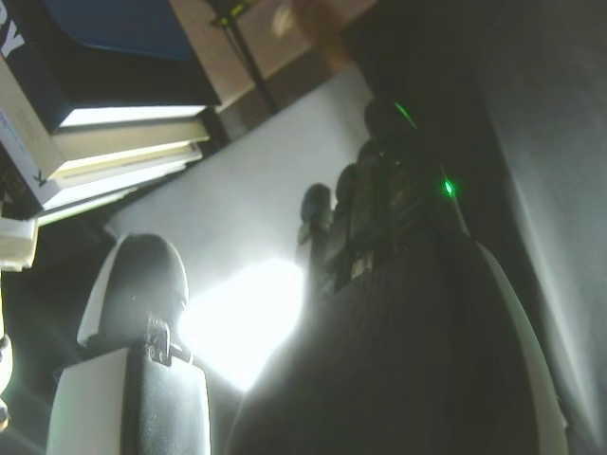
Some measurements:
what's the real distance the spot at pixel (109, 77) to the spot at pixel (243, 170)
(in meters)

0.231

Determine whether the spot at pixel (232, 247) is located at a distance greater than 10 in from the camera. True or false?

True.

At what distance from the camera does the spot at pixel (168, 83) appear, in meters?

0.248

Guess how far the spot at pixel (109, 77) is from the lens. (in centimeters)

20.5

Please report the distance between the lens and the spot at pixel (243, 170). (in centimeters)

43.4

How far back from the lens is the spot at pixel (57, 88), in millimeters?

178

